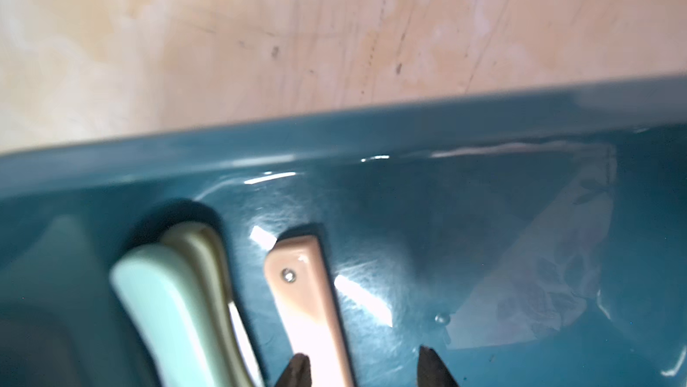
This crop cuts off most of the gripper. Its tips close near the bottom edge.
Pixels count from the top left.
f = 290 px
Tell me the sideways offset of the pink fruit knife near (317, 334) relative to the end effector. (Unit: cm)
1.9 cm to the left
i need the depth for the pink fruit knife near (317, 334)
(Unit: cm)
11.1 cm
